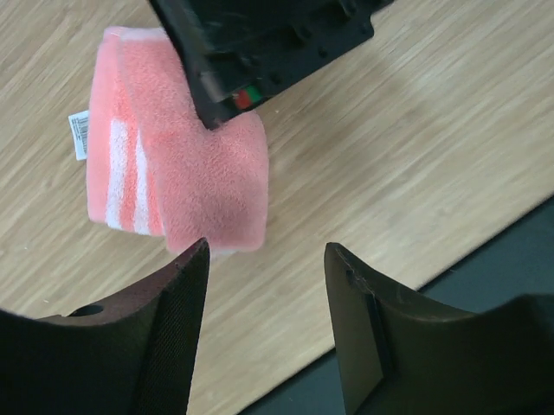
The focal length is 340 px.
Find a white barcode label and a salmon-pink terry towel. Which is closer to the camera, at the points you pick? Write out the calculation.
White barcode label: at (78, 120), depth ≈ 22.6 cm
Salmon-pink terry towel: at (179, 181), depth ≈ 17.7 cm
Depths: 17.7 < 22.6
Closer to the camera: salmon-pink terry towel
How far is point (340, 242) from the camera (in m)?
0.223
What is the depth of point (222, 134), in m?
0.174
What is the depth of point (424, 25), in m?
0.196
